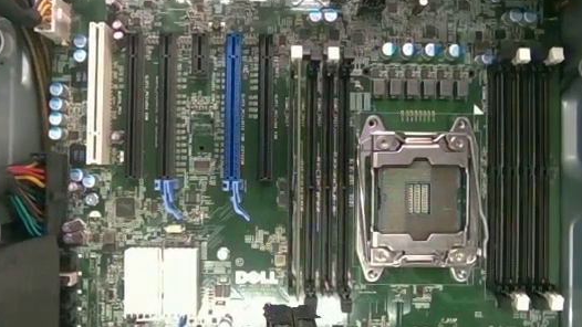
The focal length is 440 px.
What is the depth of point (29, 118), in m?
0.261
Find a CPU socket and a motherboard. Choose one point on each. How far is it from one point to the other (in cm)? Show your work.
CPU socket: at (419, 202), depth ≈ 27.0 cm
Motherboard: at (333, 140), depth ≈ 27.2 cm
Offset in the image plane ≈ 6.6 cm
Depth offset = 27.2 − 27.0 = 0.2 cm
Total distance = √(offset in the image plane² + depth offset²) = √(6.6² + 0.2²) = 6.6 cm
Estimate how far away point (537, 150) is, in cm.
27.1
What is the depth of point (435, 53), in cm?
26.9
